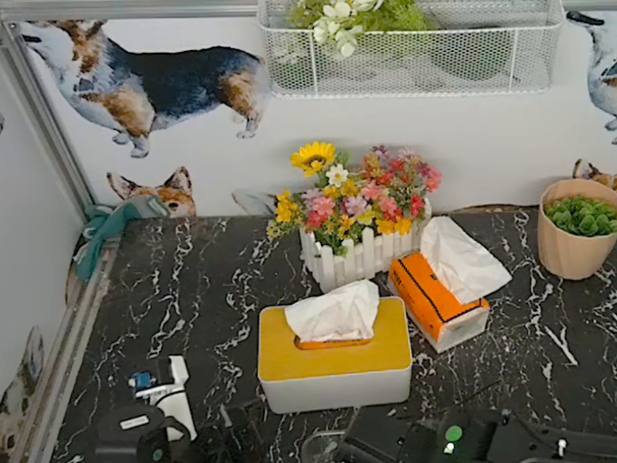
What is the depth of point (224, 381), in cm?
102.5
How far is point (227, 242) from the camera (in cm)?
121.2
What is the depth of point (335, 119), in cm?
112.2
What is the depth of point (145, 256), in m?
1.191
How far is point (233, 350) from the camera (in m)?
1.063
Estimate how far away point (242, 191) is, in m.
1.244
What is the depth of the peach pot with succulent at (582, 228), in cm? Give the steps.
True size ≈ 16.4 cm
Edges: (582, 178), (582, 277)
Size in the image = 277 − 178 = 99 px
Focal length ≈ 680 px
Depth = focal length × true size ÷ size in the image = 680 × 16.4 ÷ 99 = 112.6 cm
